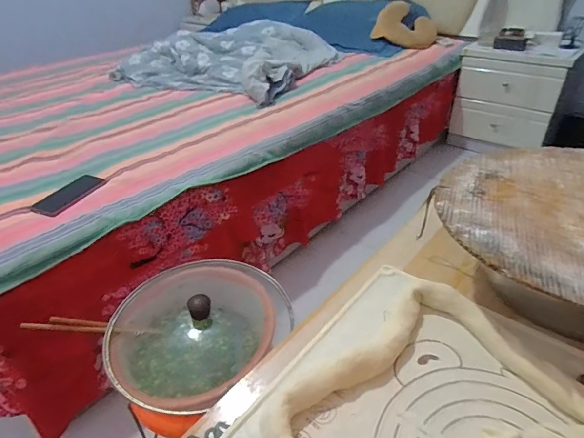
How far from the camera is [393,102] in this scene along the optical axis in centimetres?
153.5

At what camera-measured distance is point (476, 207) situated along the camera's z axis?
0.510 metres

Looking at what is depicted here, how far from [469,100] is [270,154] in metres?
1.226

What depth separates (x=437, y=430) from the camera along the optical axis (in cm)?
40.4

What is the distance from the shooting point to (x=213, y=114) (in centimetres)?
132.6

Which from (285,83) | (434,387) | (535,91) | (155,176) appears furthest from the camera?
(535,91)

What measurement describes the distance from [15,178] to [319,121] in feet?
2.895

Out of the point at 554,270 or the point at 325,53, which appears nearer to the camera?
the point at 554,270

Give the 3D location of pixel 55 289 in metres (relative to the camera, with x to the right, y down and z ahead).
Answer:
(-0.499, 0.149, 0.814)

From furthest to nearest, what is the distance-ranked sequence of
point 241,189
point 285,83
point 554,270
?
point 285,83
point 241,189
point 554,270

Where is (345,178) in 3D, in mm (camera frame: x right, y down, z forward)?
(204, -156, 1475)

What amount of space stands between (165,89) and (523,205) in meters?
1.429

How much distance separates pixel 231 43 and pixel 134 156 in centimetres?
93.9

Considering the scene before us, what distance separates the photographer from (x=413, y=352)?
0.483 meters

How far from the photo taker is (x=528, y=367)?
43.4cm

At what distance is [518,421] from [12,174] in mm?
1196

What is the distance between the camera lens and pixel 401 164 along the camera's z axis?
178.2cm

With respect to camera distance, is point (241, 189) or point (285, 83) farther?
point (285, 83)

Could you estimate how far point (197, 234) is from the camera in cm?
103.8

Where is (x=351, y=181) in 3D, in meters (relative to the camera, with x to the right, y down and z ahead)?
(0.232, -0.148, 1.512)

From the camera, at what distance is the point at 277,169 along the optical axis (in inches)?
46.52

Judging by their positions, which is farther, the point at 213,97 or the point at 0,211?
the point at 213,97

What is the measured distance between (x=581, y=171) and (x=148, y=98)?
4.538 feet
